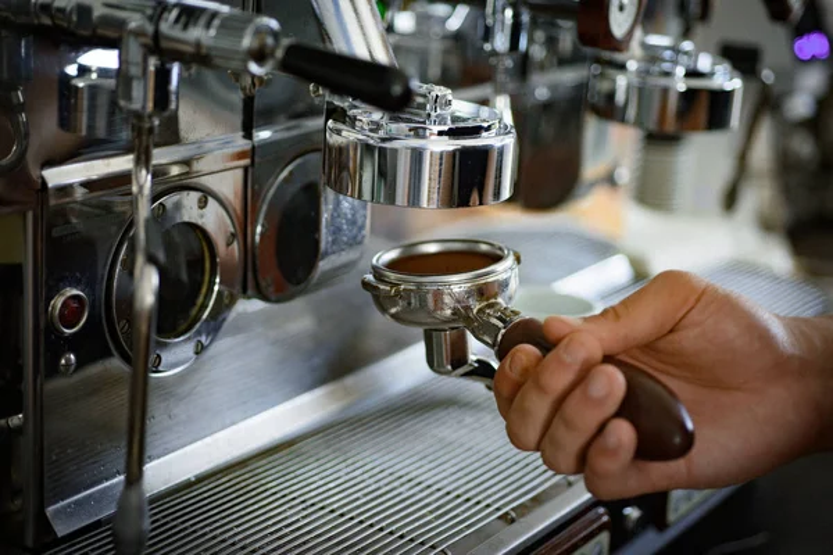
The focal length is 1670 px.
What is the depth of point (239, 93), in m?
0.95
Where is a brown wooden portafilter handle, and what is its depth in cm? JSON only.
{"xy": [636, 404], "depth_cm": 78.4}
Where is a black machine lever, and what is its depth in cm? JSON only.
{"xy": [349, 77], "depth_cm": 71.4}
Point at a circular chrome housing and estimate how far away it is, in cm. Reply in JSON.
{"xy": [422, 154], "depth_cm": 82.9}
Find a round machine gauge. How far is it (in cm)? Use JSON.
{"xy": [181, 279], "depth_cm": 94.5}
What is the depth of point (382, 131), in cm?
84.8
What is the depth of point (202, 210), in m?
0.94
